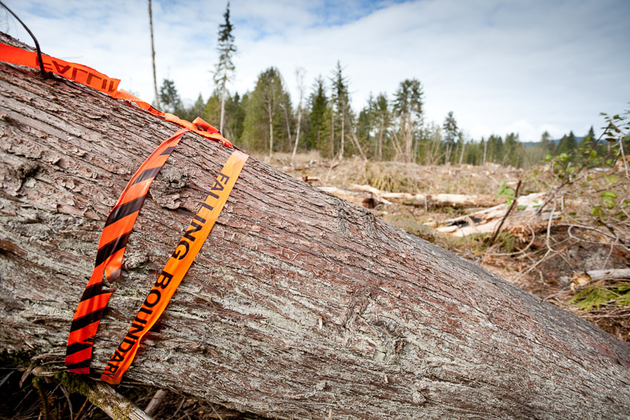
Q: Camera distance of the twig located at <506, 214>?
A: Around 2.56 m.
